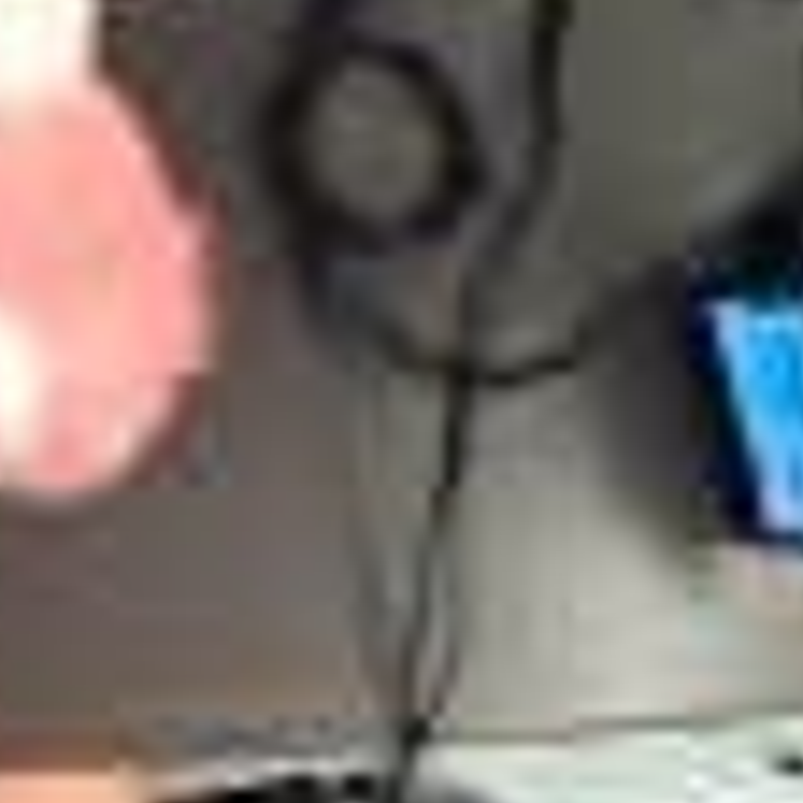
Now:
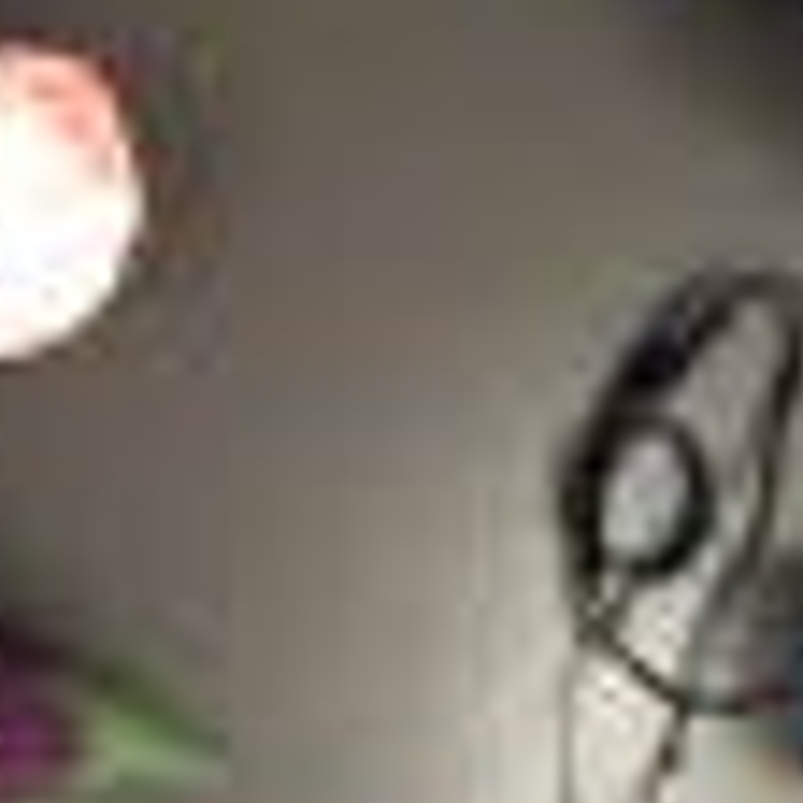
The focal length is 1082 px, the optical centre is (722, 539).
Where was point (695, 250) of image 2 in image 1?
out of view
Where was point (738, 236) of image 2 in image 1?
out of view
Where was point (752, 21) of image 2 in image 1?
out of view
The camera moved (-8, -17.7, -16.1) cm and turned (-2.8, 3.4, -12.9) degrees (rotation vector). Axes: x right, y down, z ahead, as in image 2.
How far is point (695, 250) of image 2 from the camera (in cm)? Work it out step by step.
In image 1: out of view, so can't triangulate
Depth ≈ 51.7 cm
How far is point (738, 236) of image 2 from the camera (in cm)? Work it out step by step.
In image 1: out of view, so can't triangulate
Depth ≈ 53.1 cm
